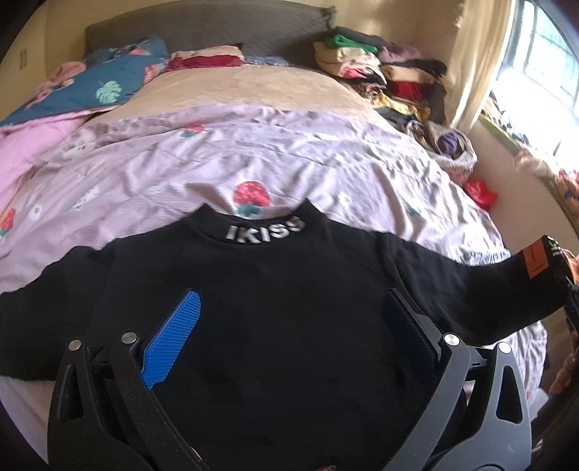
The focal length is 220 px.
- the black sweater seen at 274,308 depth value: 20.6 centimeters
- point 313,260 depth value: 24.9 centimeters
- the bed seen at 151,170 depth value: 31.8 centimeters
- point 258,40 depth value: 125.0 centimeters
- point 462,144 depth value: 109.4 centimeters
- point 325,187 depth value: 35.8 centimeters
